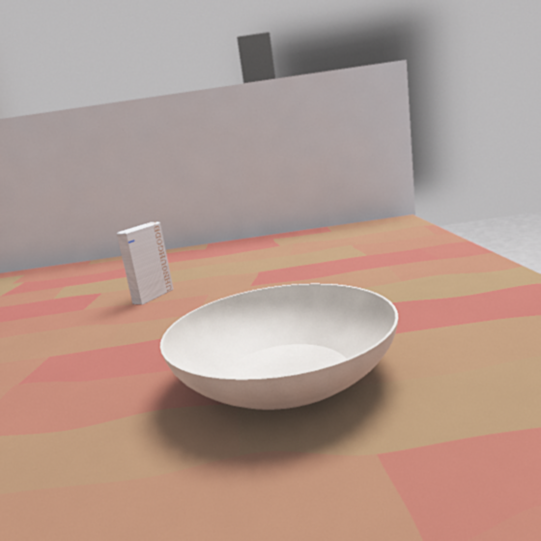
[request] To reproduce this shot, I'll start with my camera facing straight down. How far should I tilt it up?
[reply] 75°
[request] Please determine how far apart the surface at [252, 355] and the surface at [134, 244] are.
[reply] 0.215m
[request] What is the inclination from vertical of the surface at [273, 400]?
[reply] 39°
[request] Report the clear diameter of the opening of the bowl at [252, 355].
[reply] 0.145m
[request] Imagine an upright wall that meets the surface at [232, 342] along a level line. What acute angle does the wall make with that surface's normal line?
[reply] 38°
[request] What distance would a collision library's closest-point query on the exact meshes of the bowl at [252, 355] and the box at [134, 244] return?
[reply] 0.169m
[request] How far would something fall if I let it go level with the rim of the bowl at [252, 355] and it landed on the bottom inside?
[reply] 0.036m
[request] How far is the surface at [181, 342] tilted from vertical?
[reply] 29°
